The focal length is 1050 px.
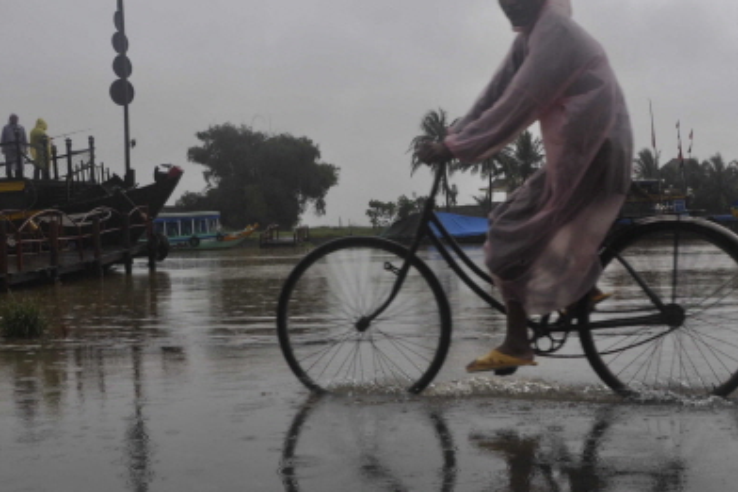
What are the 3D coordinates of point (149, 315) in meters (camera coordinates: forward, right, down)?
(10.36, -2.13, 0.68)

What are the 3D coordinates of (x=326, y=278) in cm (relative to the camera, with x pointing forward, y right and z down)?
(520, -21, 16)

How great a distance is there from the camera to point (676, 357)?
16.1 ft

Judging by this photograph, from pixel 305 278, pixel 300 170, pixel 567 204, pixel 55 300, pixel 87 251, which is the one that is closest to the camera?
pixel 567 204

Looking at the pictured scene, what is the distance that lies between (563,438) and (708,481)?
740mm

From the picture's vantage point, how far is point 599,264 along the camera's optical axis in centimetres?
444

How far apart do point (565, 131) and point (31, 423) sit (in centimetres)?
252

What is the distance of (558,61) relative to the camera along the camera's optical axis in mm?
4354

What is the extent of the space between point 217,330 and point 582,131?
4.81 meters

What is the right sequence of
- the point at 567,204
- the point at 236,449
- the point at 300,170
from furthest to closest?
the point at 300,170
the point at 567,204
the point at 236,449

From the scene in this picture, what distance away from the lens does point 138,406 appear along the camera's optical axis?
4.75m

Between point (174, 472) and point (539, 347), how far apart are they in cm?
187

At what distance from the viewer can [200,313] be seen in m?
10.4

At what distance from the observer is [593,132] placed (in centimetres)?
435

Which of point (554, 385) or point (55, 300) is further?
point (55, 300)

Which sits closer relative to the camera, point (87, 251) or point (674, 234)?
point (674, 234)

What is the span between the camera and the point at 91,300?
12.8m

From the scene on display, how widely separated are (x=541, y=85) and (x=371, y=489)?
6.58 feet

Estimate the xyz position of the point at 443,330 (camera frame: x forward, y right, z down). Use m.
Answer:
(4.80, 0.34, 0.39)

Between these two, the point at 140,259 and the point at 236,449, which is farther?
the point at 140,259

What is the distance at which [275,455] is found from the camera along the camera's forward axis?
3635mm

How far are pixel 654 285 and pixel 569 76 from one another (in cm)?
97

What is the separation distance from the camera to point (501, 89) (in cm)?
467
